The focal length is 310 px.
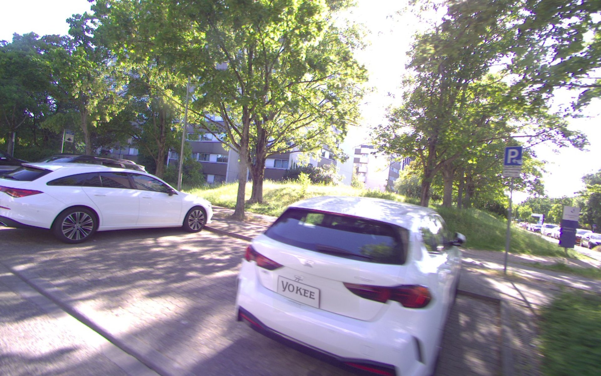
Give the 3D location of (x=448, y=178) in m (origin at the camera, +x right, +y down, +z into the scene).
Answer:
(9.48, -1.14, 20.00)

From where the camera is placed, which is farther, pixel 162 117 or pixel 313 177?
pixel 313 177

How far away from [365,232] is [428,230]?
2.81ft

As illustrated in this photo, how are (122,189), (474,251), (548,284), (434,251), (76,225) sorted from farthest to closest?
(474,251)
(548,284)
(122,189)
(76,225)
(434,251)

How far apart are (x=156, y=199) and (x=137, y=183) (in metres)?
1.51

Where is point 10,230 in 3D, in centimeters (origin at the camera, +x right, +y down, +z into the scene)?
(-569, 64, 604)

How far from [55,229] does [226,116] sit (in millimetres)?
12837

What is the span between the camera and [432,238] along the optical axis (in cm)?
284

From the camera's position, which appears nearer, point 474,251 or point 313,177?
point 474,251

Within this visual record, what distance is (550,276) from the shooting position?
8119mm

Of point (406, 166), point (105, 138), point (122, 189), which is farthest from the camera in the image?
point (406, 166)

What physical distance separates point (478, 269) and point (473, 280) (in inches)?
67.6

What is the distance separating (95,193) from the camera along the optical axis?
5.92 metres

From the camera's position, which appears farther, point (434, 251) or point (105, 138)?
point (105, 138)

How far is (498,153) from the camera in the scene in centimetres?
1801

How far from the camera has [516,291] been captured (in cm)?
572

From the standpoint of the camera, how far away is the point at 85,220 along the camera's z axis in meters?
5.81

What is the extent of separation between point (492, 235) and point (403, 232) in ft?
47.5

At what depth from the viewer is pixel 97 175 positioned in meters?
6.03

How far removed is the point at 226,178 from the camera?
43.3 m

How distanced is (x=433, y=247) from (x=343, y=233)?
98 cm

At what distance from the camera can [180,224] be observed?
25.0 ft

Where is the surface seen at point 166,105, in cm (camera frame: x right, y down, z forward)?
(-949, -617, 2174)
